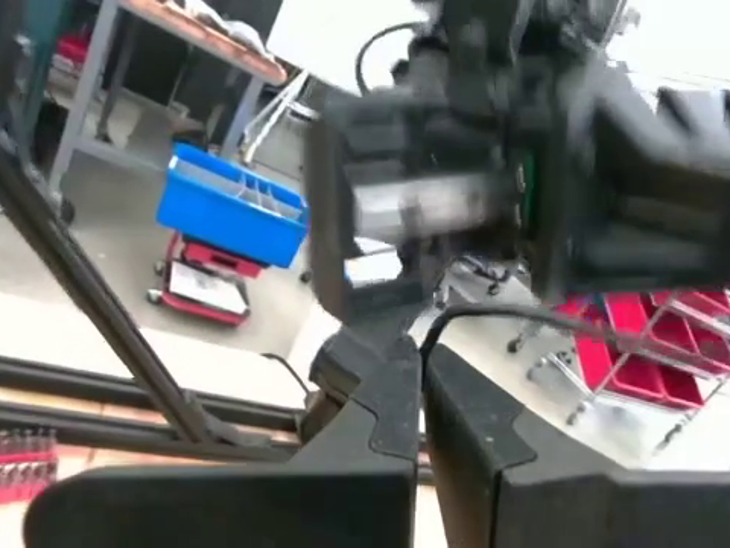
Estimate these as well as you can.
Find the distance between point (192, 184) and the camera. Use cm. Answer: 171.8 cm
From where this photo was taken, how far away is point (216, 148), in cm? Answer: 268.2 cm
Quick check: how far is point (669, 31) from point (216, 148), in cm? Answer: 382.1 cm
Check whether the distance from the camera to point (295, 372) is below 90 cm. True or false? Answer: true
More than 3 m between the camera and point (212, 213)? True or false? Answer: false
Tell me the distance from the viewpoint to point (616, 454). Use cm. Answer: 282.5 cm
